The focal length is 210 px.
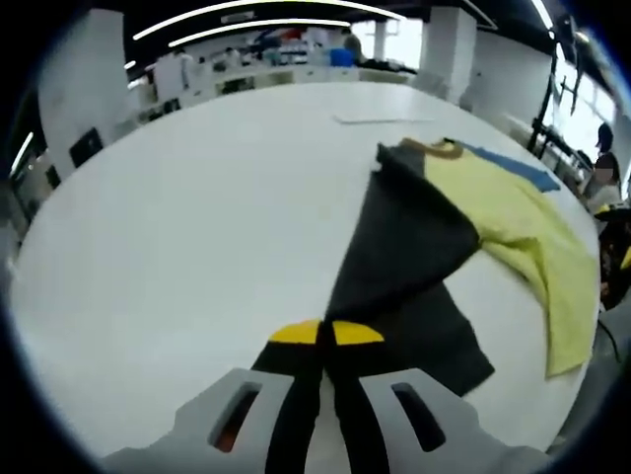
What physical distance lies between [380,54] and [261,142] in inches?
215.71

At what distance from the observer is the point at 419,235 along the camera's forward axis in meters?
0.166

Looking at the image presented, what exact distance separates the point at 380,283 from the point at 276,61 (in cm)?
564.0

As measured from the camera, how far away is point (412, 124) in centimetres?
38.3

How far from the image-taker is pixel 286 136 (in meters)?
0.307

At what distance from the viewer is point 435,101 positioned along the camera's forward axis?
0.680 metres

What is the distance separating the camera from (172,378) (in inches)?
3.32

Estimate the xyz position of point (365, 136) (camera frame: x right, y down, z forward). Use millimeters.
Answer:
(67, -155, 313)

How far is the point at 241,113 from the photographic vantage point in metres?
0.433

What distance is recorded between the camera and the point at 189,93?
1318 mm

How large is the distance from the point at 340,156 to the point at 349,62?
254.5 cm

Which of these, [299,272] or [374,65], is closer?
[299,272]

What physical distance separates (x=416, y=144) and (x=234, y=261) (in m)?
0.299

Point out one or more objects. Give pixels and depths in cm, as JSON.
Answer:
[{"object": "dark grey sleeve", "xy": [405, 248], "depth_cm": 15.8}]

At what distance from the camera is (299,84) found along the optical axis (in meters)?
0.712

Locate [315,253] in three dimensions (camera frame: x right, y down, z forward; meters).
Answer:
(-0.006, 0.016, 0.158)

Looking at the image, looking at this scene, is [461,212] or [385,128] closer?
[461,212]

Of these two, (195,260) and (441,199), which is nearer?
(195,260)
